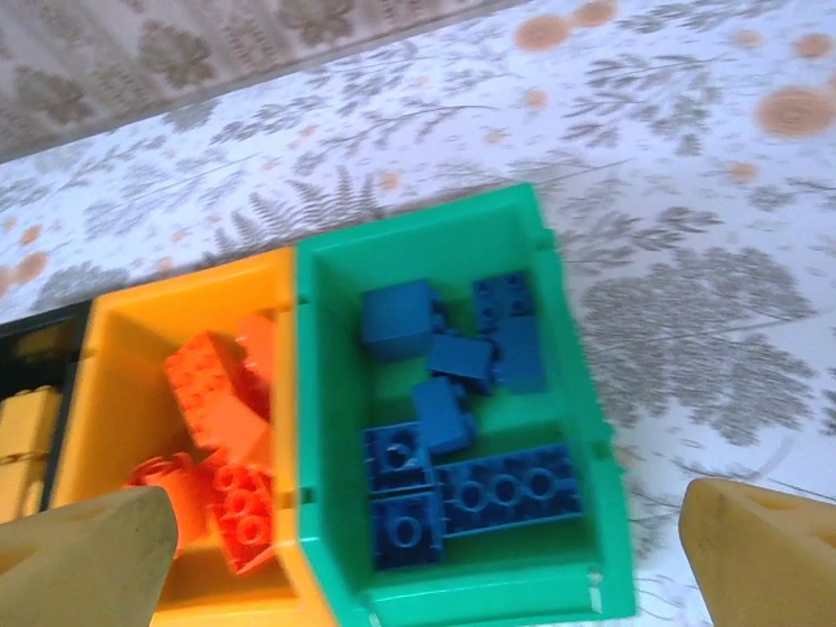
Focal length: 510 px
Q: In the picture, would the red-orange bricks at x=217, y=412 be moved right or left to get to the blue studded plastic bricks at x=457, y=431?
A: Right
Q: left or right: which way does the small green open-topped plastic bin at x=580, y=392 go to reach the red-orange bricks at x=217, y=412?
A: Left
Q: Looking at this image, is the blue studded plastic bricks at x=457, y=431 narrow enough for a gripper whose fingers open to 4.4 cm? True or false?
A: True
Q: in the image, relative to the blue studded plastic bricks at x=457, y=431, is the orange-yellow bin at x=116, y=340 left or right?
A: Left
